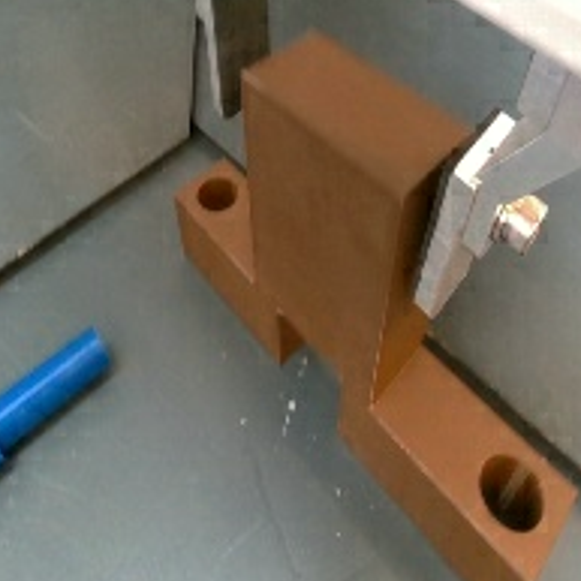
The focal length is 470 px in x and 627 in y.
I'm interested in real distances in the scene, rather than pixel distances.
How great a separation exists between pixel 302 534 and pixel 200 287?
102 millimetres

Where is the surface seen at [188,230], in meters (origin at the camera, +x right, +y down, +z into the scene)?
(-0.048, -0.022, 0.224)

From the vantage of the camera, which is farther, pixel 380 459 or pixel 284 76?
pixel 380 459

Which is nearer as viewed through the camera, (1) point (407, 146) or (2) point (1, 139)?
(1) point (407, 146)

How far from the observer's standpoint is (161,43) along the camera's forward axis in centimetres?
27.2

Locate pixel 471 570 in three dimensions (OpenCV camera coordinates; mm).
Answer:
(59, 68, 153)

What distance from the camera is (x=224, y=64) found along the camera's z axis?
6.17 inches

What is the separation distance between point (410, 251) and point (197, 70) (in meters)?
0.206

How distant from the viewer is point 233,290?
0.212 metres

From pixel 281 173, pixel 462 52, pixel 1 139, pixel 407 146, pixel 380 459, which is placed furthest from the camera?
pixel 1 139

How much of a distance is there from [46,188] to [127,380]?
0.094 meters

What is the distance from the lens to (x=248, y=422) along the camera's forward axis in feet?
0.635

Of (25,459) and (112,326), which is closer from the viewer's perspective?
(25,459)

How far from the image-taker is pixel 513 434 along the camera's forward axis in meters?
0.155

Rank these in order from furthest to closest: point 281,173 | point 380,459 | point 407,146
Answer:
1. point 380,459
2. point 281,173
3. point 407,146

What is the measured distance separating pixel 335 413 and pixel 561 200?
0.358 ft

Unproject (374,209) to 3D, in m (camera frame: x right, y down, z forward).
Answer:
(0.021, -0.015, 0.118)

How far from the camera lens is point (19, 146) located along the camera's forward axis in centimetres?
23.3

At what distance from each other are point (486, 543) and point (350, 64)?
114 millimetres

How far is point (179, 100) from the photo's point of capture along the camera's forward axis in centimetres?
27.8

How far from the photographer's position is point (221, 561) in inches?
6.56

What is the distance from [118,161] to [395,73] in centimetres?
15.1

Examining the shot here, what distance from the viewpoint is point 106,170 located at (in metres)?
0.255
